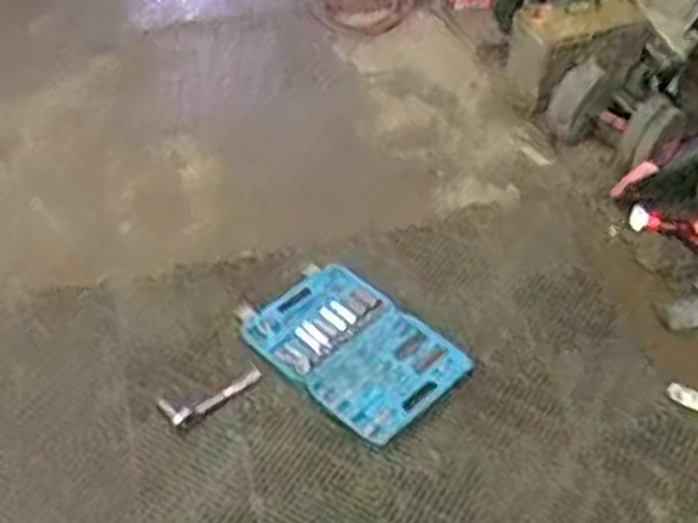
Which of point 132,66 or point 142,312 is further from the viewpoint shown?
point 132,66

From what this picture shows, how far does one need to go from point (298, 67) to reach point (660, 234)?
3.307ft

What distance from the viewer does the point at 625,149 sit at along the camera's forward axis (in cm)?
215.2

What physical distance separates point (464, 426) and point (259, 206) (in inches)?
28.50

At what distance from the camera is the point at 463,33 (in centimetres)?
262.8

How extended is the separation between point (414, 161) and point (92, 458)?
0.988m

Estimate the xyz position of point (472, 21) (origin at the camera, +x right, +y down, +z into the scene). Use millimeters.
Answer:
(350, -679, 2602)

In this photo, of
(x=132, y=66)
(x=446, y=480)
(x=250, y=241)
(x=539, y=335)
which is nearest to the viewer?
(x=446, y=480)

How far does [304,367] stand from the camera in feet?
5.790

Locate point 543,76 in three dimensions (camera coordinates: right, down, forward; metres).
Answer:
(0.444, -0.423, 2.110)

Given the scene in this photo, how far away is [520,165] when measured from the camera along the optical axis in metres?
2.217

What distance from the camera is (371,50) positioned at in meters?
2.772

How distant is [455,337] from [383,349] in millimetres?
155

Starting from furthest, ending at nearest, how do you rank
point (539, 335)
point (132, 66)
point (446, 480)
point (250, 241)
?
point (132, 66) → point (250, 241) → point (539, 335) → point (446, 480)

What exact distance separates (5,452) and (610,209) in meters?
1.382

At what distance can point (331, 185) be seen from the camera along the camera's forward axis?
205.0cm

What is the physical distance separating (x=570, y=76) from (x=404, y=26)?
0.728 meters

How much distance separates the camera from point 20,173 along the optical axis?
2148mm

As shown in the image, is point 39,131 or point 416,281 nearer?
point 416,281

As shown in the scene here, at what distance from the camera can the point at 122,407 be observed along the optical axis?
1.728 m

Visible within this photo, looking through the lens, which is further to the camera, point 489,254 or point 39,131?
point 39,131

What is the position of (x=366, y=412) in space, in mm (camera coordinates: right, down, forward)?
(32, 275, 1685)

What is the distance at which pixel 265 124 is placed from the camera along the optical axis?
2451mm
